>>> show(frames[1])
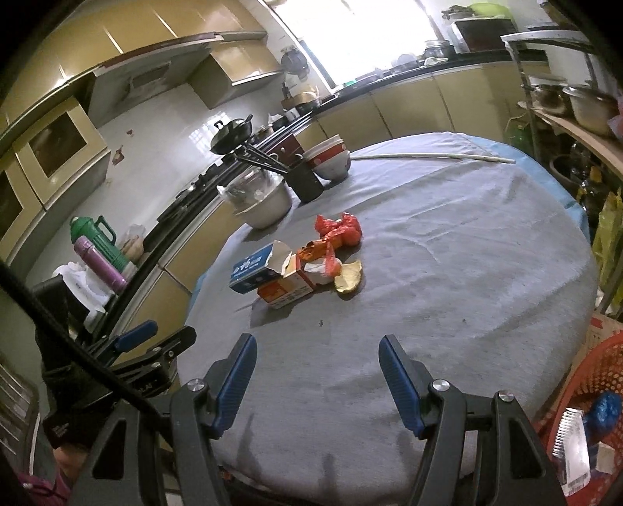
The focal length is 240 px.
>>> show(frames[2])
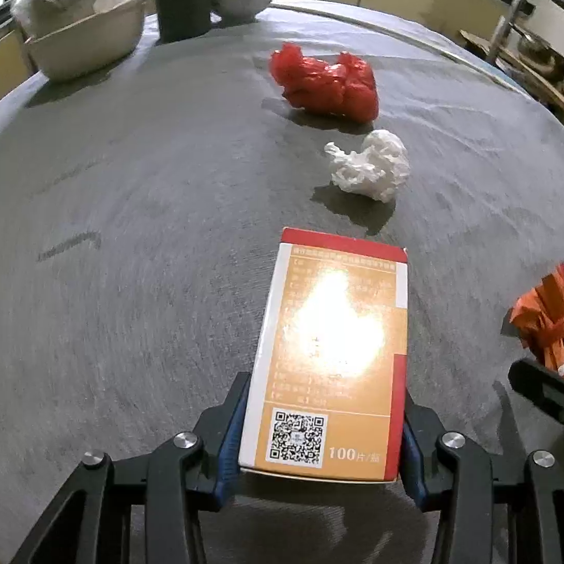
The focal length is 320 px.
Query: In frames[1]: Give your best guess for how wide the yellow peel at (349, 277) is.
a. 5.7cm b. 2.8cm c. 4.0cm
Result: c.
